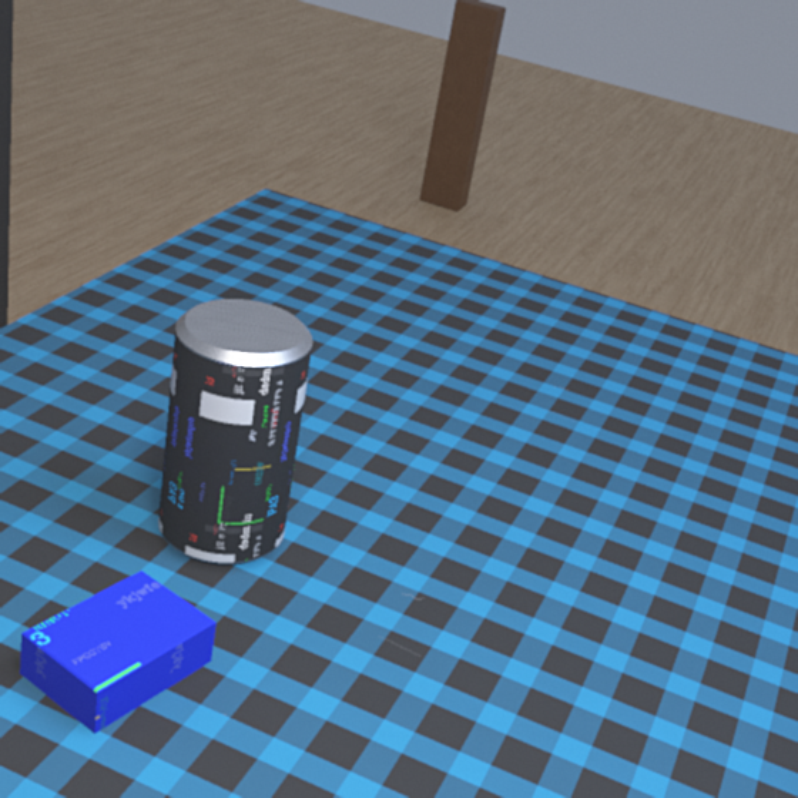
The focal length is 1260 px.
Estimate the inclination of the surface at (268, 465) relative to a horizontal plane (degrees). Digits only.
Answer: 90
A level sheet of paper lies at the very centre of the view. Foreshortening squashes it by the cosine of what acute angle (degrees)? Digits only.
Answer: 61
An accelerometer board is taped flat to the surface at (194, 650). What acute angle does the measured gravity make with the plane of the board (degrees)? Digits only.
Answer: 0
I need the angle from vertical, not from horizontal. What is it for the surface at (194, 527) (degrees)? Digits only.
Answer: 0
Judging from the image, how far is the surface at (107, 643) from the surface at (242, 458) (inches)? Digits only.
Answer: 4.4
